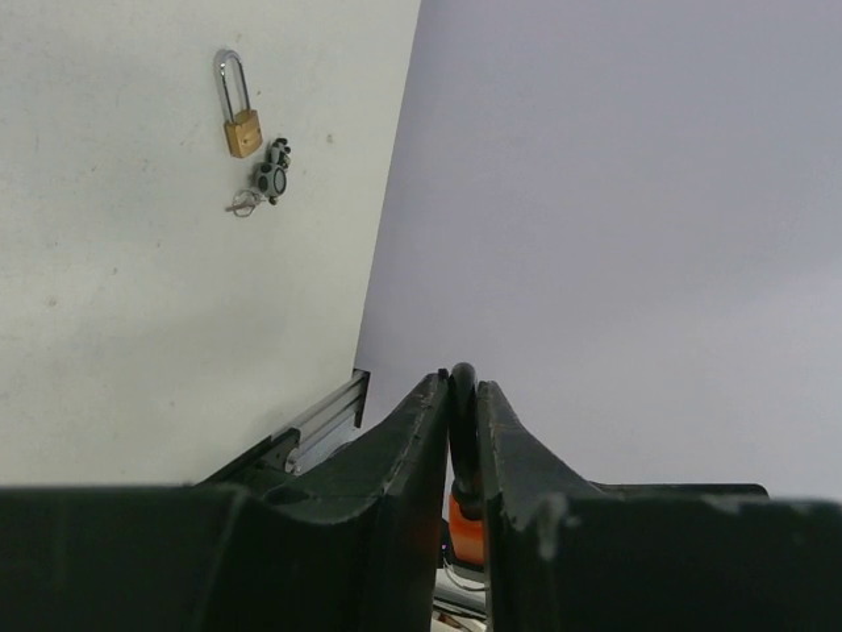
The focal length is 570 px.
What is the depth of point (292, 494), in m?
0.074
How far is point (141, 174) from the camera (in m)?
0.350
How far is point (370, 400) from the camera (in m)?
0.878
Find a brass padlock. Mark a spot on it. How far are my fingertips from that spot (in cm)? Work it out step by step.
Where the fingertips would meet: pixel (461, 388), depth ≈ 14.9 cm
Brass padlock: pixel (241, 124), depth ≈ 41.5 cm
Ahead = object depth - fingertip depth = 41.5 - 14.9 = 26.6 cm
Right of the fingertips ≈ -17.1 cm
Down from the fingertips ≈ -16.3 cm
Distance = √(ahead² + right² + down²) = √(26.6² + (-17.1)² + (-16.3)²) = 35.6 cm
